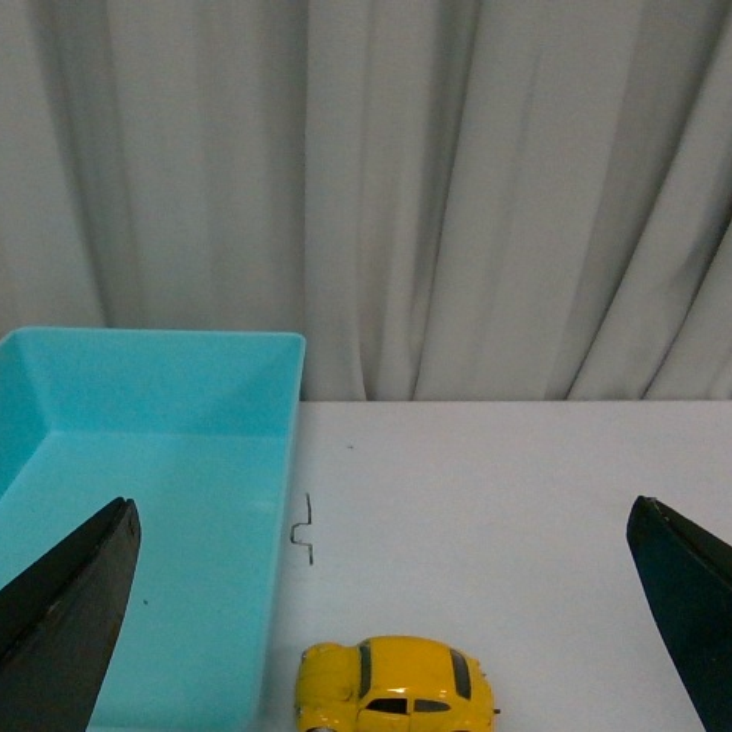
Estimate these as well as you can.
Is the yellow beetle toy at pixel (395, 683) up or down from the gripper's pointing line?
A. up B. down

B.

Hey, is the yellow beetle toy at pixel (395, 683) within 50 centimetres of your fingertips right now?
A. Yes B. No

A.

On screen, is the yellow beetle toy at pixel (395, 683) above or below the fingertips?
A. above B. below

B.

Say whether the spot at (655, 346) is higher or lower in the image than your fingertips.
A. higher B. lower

A.

